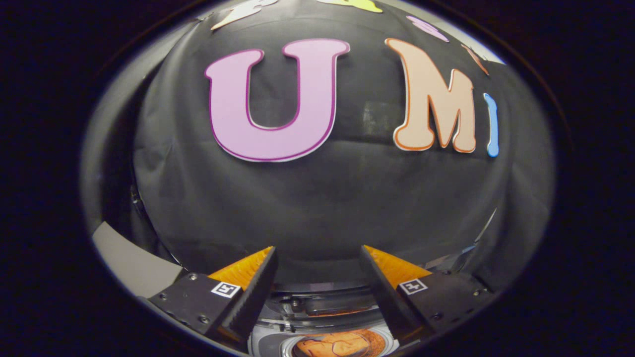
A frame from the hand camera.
The surface at (234, 108) and the surface at (455, 186) are 59.3 cm apart.
Seen from the camera, the surface at (216, 102) lies further off than the surface at (225, 279) by about 17.6 cm.
The estimated depth of the surface at (229, 228) from the camera is 37.9 cm.
